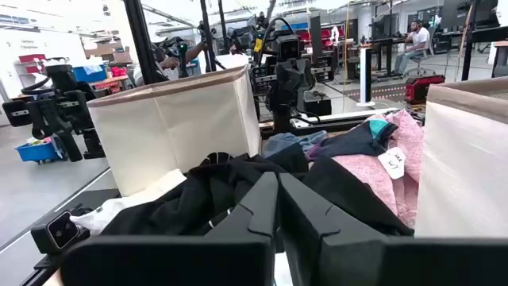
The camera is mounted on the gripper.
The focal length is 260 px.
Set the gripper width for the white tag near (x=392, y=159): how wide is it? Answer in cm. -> I'd estimate 3.7 cm.
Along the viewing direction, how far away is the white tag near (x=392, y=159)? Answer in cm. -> Somewhere near 40.2 cm.
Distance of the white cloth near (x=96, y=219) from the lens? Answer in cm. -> That's 41.7 cm.
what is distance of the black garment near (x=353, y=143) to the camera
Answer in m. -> It's 0.459 m away.
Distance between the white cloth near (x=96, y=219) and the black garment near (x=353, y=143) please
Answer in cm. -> It's about 45.4 cm.
